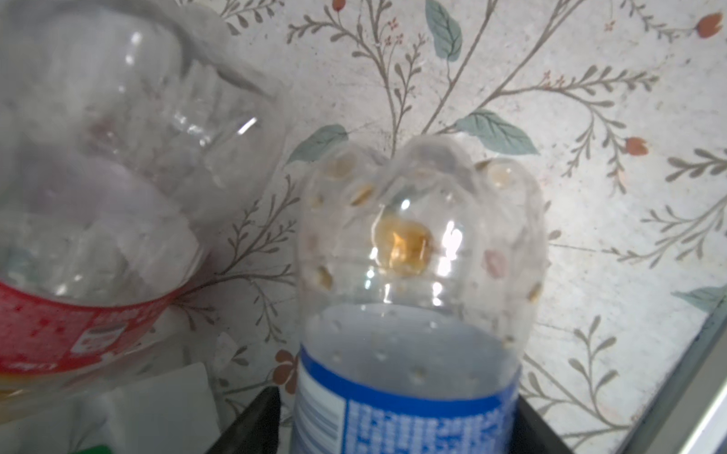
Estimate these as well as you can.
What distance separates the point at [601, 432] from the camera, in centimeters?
10.4 centimeters.
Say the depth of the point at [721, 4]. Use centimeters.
9.6 centimeters.
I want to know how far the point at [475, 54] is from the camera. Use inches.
4.4 inches.
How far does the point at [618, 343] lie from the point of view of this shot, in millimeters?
103 millimeters.
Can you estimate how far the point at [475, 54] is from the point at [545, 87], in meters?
0.028 meters.
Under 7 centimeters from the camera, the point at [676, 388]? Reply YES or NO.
NO.
